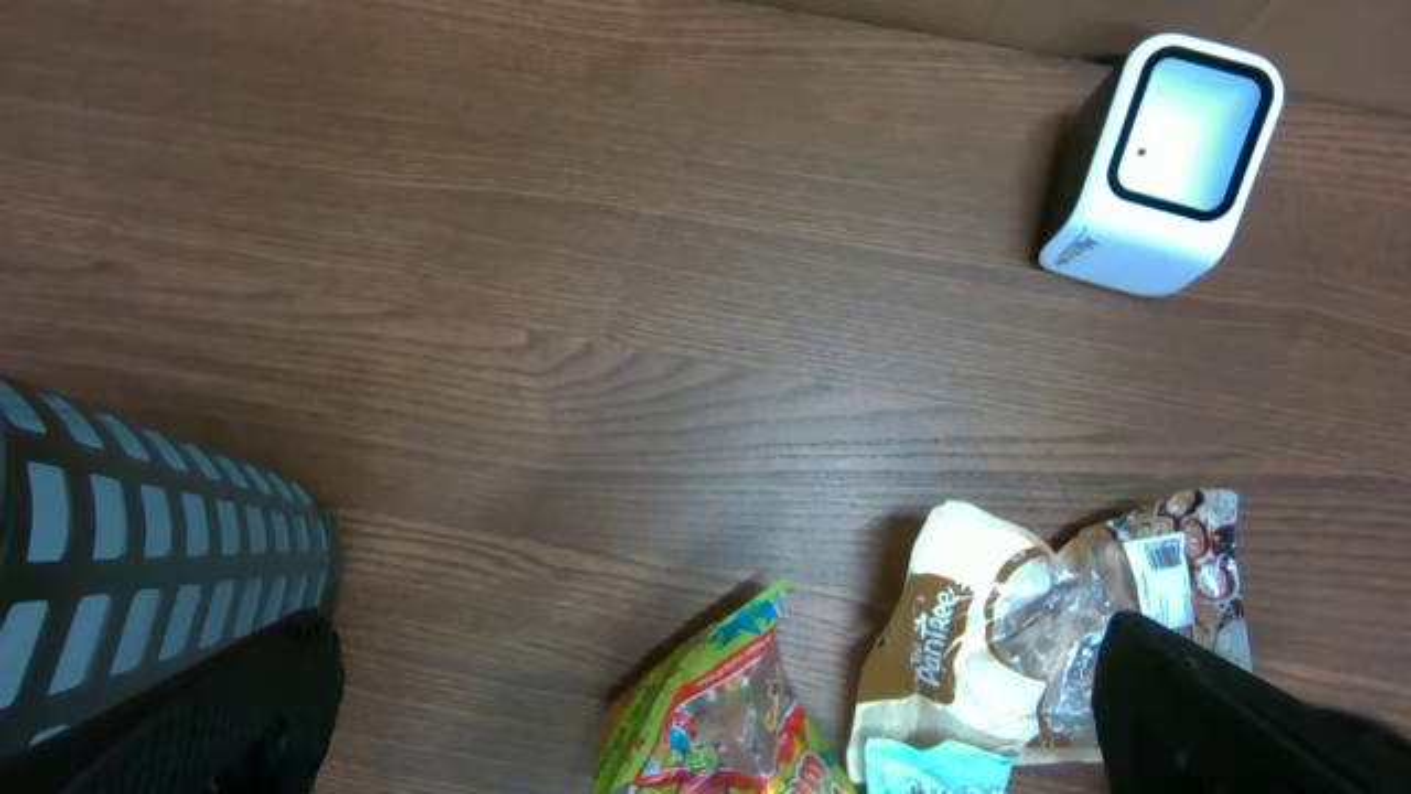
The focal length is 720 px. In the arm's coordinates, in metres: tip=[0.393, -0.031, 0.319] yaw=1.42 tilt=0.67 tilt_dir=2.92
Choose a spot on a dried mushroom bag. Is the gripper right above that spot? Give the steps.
Dried mushroom bag: pixel (713, 731)
Where the gripper would land: (672, 574)
Offset right in the picture ~ 0.021 m
Offset up in the picture ~ -0.074 m
Picture right, in the arm's axes = (cos(yaw), sin(yaw)) = (cos(1.42), sin(1.42)) = (0.150, 0.989)
Picture up, in the arm's axes = (-sin(yaw), cos(yaw)) = (-0.989, 0.150)
Move = offset right * picture right + offset up * picture up = 0.021 * (0.150, 0.989) + (-0.074) * (-0.989, 0.150) = (0.076, 0.010) m
Goal = tip + move = (0.393, -0.031) + (0.076, 0.010) = (0.469, -0.021) m
Distance to move = sqrt(0.076**2 + 0.010**2) = 0.077 m
Lined up (within 0.02 m)? 0.077 >= 0.02, so no
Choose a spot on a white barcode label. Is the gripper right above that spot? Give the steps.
White barcode label: pixel (1154, 552)
Where the gripper would land: (672, 574)
Offset right in the picture ~ 0.256 m
Offset up in the picture ~ 0.014 m
Picture right, in the arm's axes = (cos(yaw), sin(yaw)) = (cos(1.42), sin(1.42)) = (0.150, 0.989)
Picture up, in the arm's axes = (-sin(yaw), cos(yaw)) = (-0.989, 0.150)
Move = offset right * picture right + offset up * picture up = 0.256 * (0.150, 0.989) + 0.014 * (-0.989, 0.150) = (0.025, 0.255) m
Goal = tip + move = (0.393, -0.031) + (0.025, 0.255) = (0.418, 0.224) m
Distance to move = sqrt(0.025**2 + 0.255**2) = 0.256 m
Lined up (within 0.02 m)? 0.256 >= 0.02, so no
